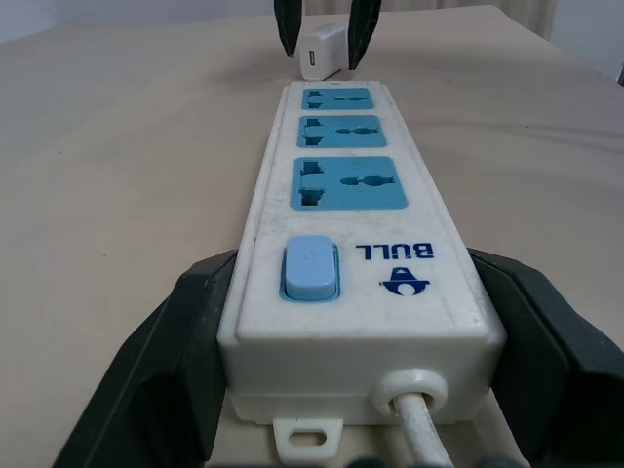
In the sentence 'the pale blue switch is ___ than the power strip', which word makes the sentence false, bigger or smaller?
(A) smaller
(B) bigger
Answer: B
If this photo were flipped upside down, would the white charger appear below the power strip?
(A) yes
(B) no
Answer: A
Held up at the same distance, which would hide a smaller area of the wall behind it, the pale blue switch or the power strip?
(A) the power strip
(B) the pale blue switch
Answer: B
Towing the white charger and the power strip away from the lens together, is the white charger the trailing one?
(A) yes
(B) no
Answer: B
